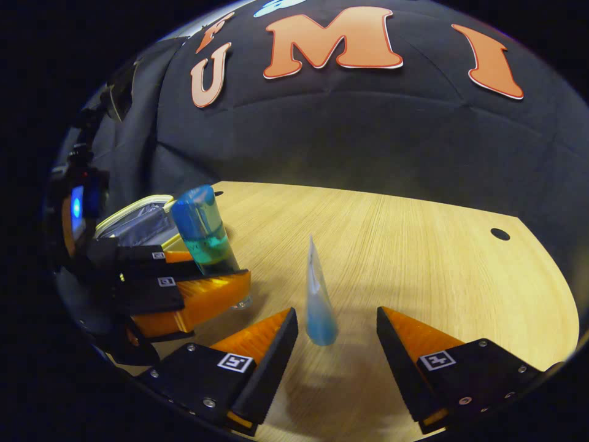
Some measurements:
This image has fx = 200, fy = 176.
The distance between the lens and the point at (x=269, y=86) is 42.7 centimeters.
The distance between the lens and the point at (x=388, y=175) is 45.4 centimeters.
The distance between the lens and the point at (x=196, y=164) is 77.2 centimeters.
